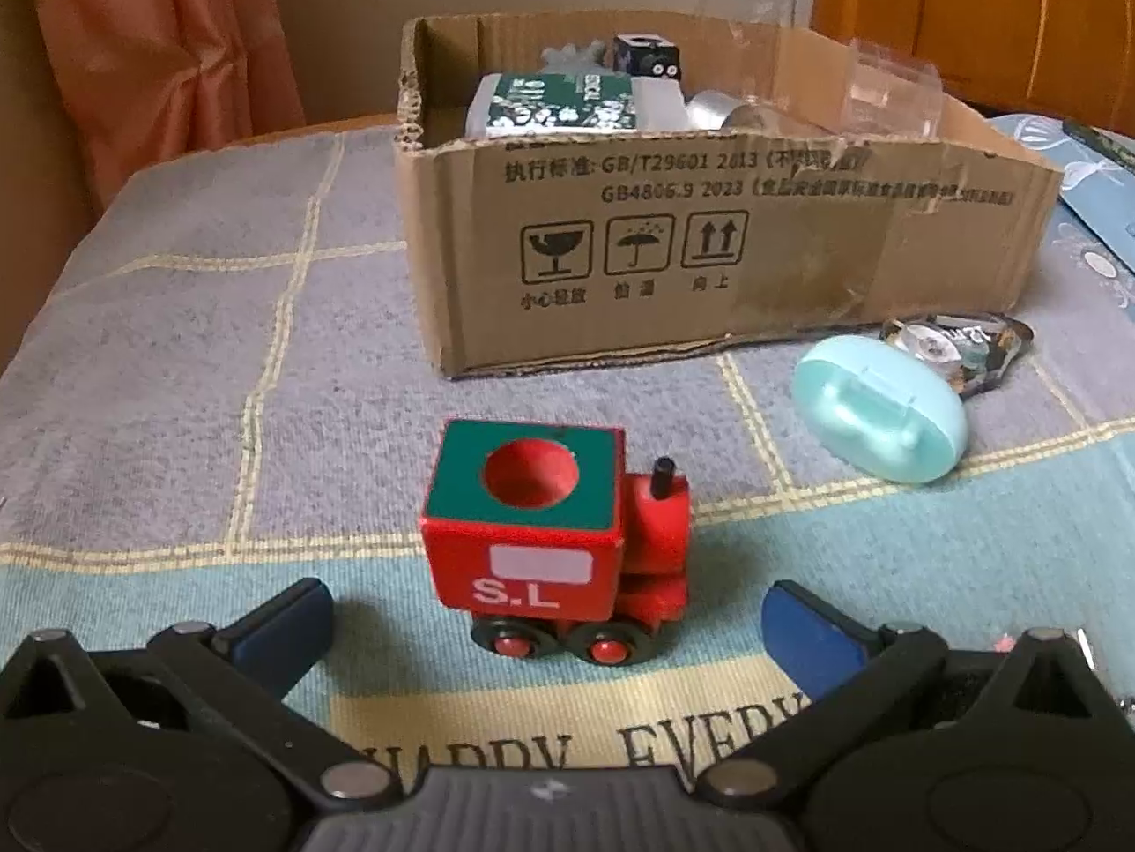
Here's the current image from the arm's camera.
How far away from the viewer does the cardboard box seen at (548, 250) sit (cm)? In camera coordinates, the cardboard box seen at (548, 250) has a depth of 17.7 cm.
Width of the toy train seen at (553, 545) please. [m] The width across the toy train seen at (553, 545) works out to 0.049 m.
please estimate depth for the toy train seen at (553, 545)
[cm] The toy train seen at (553, 545) has a depth from the camera of 11.1 cm.
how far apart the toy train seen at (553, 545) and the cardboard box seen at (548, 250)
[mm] The vector from the toy train seen at (553, 545) to the cardboard box seen at (548, 250) has a length of 96 mm.
